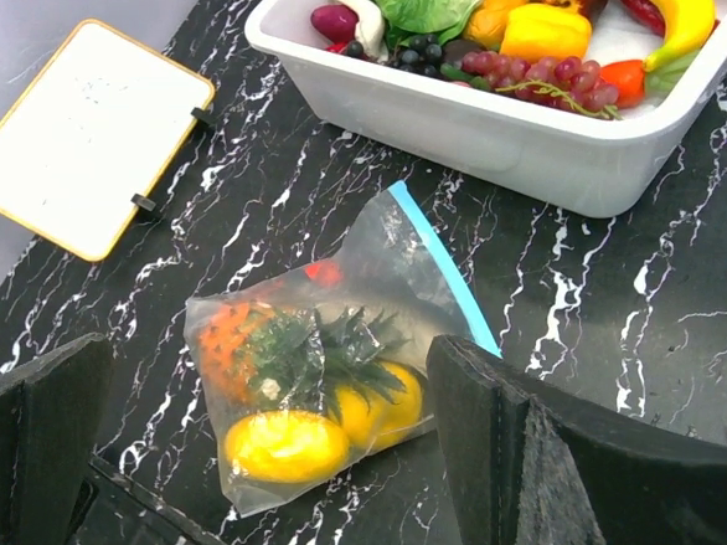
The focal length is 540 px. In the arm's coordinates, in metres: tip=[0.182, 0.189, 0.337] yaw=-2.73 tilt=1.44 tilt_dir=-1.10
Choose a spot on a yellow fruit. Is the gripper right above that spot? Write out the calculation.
Yellow fruit: pixel (284, 445)
Going straight down, the gripper lands at: (459, 510)
Offset right in the picture ≈ -0.105 m
Offset up in the picture ≈ 0.042 m
Picture right, in the arm's axes = (cos(yaw), sin(yaw)) = (cos(-2.73), sin(-2.73)) = (-0.916, -0.400)
Picture up, in the arm's axes = (-sin(yaw), cos(yaw)) = (0.400, -0.916)
Move = offset right × picture right + offset up × picture up = -0.105 × (-0.916, -0.400) + 0.042 × (0.400, -0.916) = (0.113, 0.004) m
Goal = tip + move = (0.182, 0.189) + (0.113, 0.004) = (0.295, 0.193) m
Length of the move = √(0.113² + 0.004²) = 0.113 m
Lined up (within 0.02 m)? 0.113 ≥ 0.02, so no
